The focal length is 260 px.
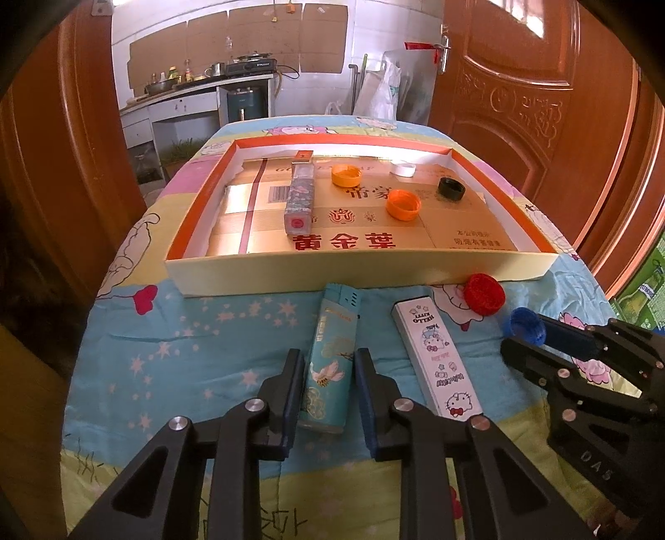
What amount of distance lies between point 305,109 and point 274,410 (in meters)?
2.131

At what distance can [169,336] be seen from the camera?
12.8cm

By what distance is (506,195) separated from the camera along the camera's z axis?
21.5 centimetres

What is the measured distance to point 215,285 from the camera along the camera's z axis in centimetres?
14.2

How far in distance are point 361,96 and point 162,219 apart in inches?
63.61

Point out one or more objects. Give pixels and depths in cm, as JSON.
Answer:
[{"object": "teal lighter", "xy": [331, 357], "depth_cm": 11.9}, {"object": "cardboard tray", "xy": [358, 270], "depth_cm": 14.6}, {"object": "patterned lighter", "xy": [299, 197], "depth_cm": 18.6}, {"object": "white cap", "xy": [404, 169], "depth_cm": 25.8}, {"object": "white Hello Kitty lighter", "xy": [434, 357], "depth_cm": 12.2}, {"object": "black cap", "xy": [451, 189], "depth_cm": 23.1}]

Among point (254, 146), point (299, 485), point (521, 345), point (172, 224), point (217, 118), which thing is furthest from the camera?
point (217, 118)

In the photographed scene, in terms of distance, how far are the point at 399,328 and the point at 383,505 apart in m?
0.096

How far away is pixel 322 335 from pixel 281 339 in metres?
0.025

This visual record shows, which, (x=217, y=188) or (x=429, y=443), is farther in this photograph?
(x=217, y=188)

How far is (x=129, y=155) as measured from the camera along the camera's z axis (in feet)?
4.117

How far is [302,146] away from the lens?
28.6 centimetres

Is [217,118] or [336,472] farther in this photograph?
[217,118]

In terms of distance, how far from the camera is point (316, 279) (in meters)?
0.148

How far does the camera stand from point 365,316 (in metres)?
0.147

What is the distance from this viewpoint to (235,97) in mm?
1226

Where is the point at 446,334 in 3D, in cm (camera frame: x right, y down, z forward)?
(6.5, 2.4, 13.1)

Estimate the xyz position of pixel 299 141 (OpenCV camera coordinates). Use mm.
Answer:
(-38, -186, 280)
